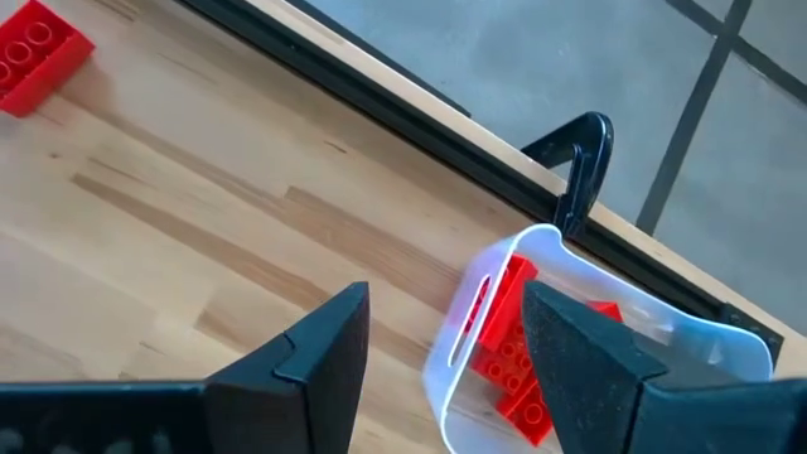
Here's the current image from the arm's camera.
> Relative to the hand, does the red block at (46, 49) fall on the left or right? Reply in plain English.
Left for the red block at (46, 49).
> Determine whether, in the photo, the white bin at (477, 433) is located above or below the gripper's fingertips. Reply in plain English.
The white bin at (477, 433) appears below the gripper's fingertips in the photo.
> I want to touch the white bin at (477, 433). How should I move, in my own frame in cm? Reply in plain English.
About 3.8 cm right, 19.4 cm down and 13.4 cm forward.
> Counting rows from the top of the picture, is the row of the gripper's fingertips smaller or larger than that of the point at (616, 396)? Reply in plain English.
The row number is smaller for the gripper's fingertips.
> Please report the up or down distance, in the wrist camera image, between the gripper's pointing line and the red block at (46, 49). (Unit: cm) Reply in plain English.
A correction of 7.0 cm up.
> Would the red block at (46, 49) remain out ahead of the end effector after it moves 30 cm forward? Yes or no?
No
